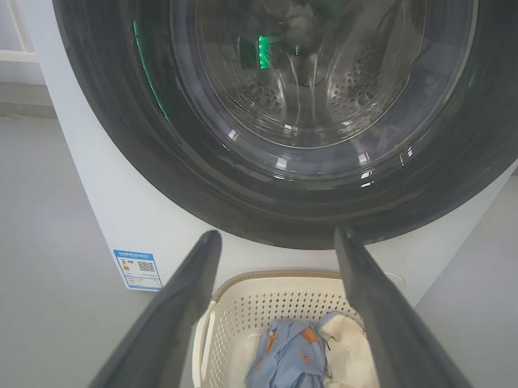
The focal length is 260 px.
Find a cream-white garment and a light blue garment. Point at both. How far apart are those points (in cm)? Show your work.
Cream-white garment: pixel (352, 373), depth ≈ 35.3 cm
Light blue garment: pixel (287, 367), depth ≈ 35.8 cm
Difference in the image plane ≈ 8.8 cm
Depth difference = 35.8 - 35.3 = 0.5 cm
Distance = √(difference in the image plane² + depth difference²) = √(8.8² + 0.5²) = 8.8 cm
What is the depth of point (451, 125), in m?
0.282
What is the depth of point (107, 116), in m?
0.264
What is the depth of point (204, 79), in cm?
29.1
